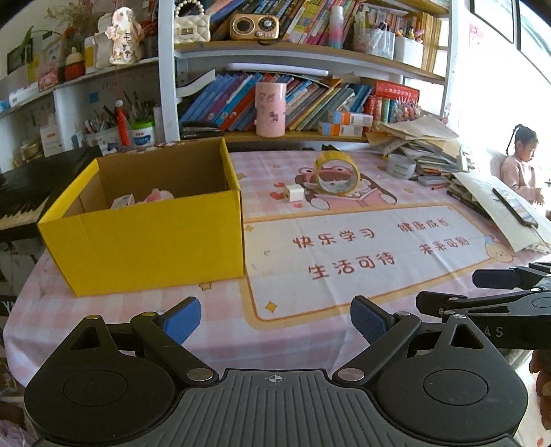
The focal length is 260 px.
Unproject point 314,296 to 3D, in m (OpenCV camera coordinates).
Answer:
(0.044, 0.069, 0.290)

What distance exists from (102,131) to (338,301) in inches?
34.92

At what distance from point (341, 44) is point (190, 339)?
0.828 metres

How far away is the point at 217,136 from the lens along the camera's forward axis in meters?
0.703

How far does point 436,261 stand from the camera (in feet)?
1.129

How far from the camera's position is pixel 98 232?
8.58 inches

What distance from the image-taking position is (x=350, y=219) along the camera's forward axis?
0.429 meters

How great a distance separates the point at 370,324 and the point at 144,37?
0.848m

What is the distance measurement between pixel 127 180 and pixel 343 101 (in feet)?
2.283

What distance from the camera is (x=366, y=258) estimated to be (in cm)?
34.8

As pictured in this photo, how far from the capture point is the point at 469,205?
1.665ft

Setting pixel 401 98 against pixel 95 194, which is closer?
pixel 95 194

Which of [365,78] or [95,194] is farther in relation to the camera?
[365,78]

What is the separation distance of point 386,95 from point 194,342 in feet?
3.092

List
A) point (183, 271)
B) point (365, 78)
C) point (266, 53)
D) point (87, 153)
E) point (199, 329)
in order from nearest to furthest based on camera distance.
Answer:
point (199, 329)
point (183, 271)
point (87, 153)
point (266, 53)
point (365, 78)

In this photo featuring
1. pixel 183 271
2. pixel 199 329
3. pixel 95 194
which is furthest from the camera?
pixel 95 194

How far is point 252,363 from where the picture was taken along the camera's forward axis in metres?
0.252

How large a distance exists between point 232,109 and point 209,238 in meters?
0.589

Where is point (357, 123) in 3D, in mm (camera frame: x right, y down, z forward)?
(261, -370, 748)

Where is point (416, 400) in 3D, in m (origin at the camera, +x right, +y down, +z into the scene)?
(0.033, 0.039, 0.045)

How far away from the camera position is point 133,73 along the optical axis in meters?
0.699

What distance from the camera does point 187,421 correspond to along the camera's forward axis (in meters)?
0.043

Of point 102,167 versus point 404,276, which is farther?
point 102,167
